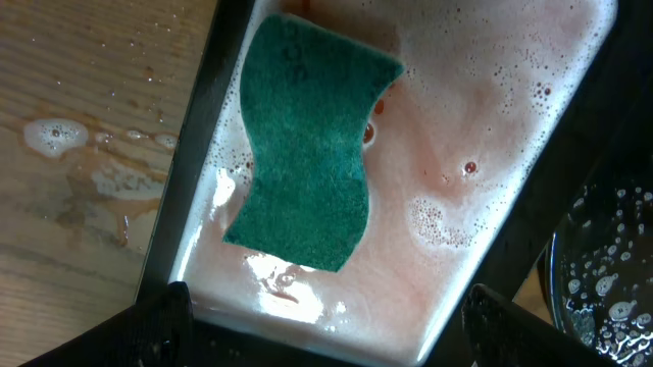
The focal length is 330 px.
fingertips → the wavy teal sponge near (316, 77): 4 in
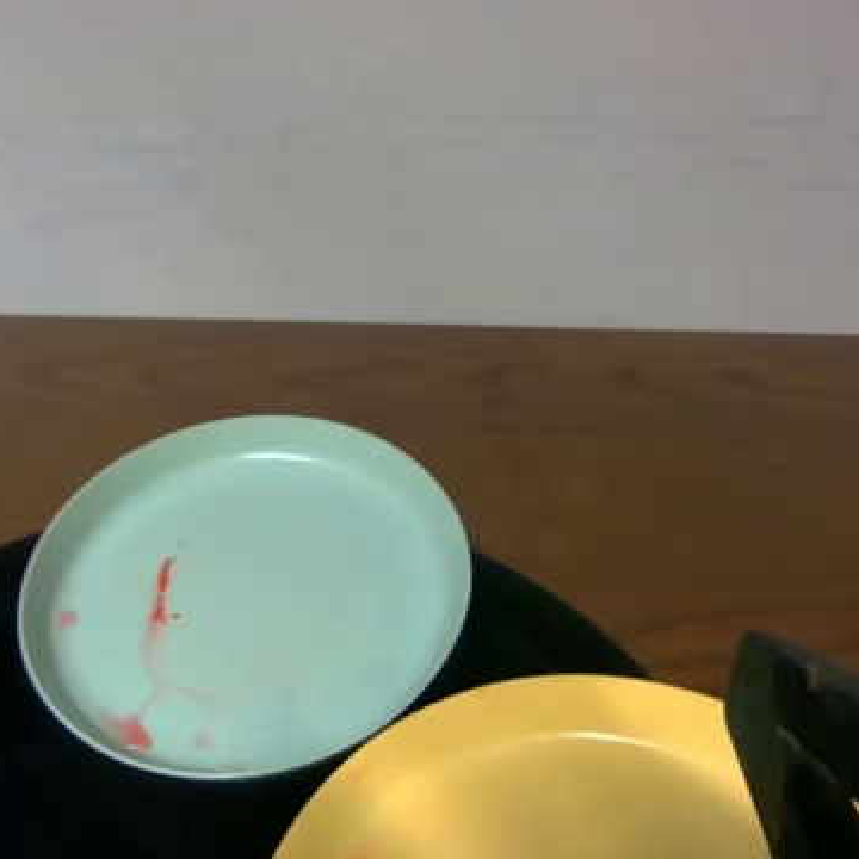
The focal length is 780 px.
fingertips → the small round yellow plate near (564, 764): 8 in
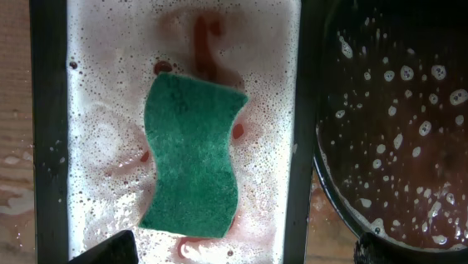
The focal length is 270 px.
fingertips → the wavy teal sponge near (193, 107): 5 in
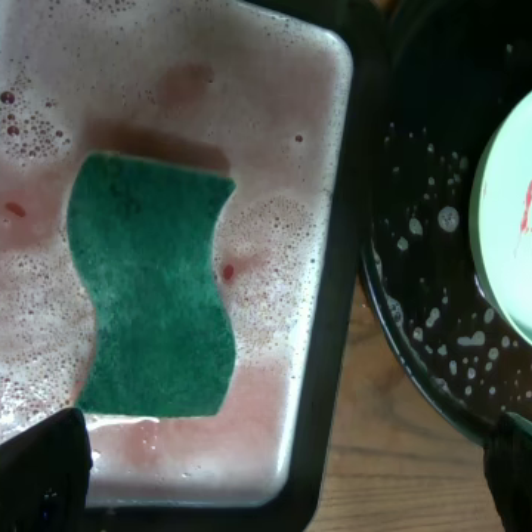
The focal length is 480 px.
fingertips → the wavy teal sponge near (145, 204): 6 in
